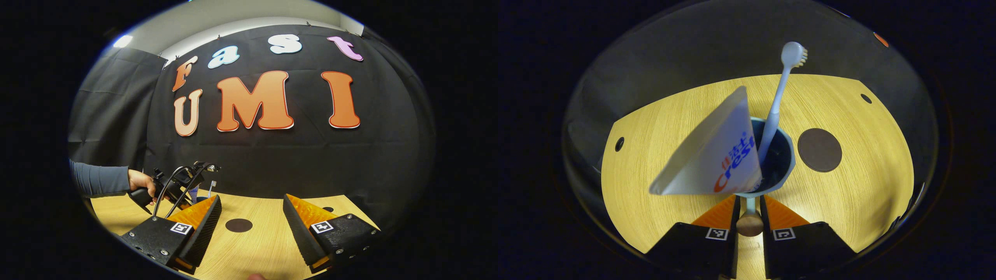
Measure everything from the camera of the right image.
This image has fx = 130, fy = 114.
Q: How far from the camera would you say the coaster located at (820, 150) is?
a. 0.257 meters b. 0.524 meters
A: a.
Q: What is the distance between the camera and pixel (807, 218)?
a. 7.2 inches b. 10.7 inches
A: a.
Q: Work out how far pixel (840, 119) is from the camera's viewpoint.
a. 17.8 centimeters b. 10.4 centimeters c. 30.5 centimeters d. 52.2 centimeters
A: c.
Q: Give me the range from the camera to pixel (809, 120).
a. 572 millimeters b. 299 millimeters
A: b.
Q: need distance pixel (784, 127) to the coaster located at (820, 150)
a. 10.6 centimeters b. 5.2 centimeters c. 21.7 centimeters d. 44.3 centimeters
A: a.
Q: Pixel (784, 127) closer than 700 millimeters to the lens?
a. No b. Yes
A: b.
